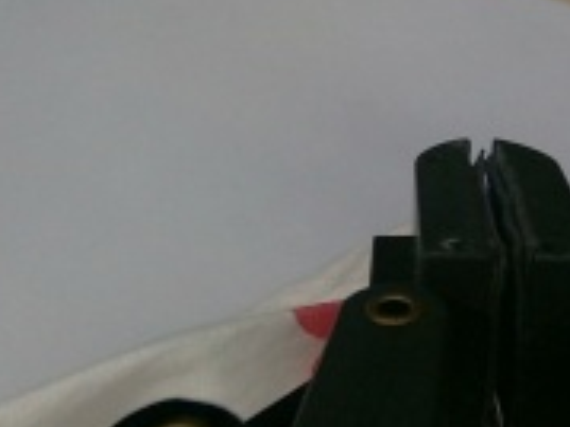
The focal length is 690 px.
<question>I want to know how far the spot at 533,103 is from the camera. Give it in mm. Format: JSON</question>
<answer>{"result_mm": 202}</answer>
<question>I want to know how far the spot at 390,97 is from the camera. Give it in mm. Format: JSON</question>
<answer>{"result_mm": 218}</answer>
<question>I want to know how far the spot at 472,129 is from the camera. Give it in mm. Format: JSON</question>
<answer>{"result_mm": 203}</answer>
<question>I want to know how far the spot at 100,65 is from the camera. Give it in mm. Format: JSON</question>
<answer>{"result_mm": 262}</answer>
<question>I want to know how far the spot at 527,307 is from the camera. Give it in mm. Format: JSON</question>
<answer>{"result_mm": 73}</answer>
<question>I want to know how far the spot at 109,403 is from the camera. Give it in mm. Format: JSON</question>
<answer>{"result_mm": 181}</answer>
